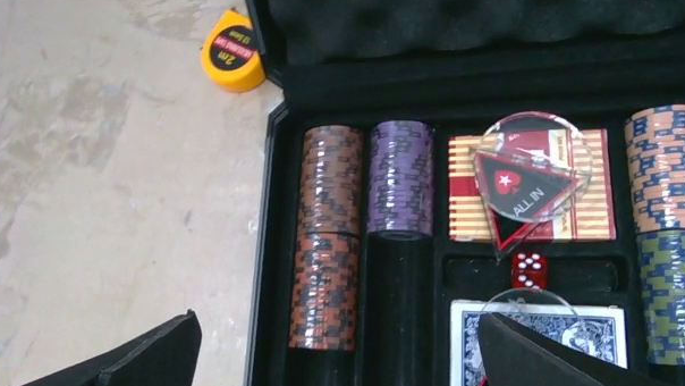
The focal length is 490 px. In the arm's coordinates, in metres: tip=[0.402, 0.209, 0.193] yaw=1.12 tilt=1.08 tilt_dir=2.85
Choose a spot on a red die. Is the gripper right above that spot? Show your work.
Red die: pixel (530, 268)
Where the gripper would land: (416, 342)
Gap right in the image ≈ 0.068 m
Gap up in the image ≈ 0.038 m
Image right, in the arm's axes = (cos(yaw), sin(yaw)) = (cos(1.12), sin(1.12)) = (0.436, 0.900)
Image up, in the arm's axes = (-sin(yaw), cos(yaw)) = (-0.900, 0.436)
Move = gap right · image right + gap up · image up = 0.068 · (0.436, 0.900) + 0.038 · (-0.900, 0.436) = (-0.005, 0.078) m
Goal = tip + move = (0.402, 0.209) + (-0.005, 0.078) = (0.397, 0.287) m
Distance to move = √((-0.005)² + 0.078²) = 0.078 m
Lined up (within 0.02 m)? 0.078 ≥ 0.02, so no
